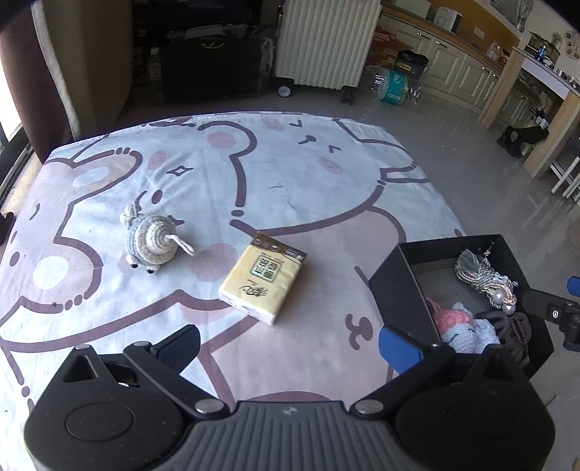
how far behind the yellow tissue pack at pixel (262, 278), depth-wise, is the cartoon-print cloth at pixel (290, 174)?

The cartoon-print cloth at pixel (290, 174) is farther by 12.7 cm.

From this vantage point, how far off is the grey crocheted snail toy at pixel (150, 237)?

Looks like 21.9 cm.

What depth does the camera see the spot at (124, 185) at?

That's 31.4 cm.

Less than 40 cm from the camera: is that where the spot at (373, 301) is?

Yep.

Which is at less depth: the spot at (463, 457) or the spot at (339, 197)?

The spot at (463, 457), I think.

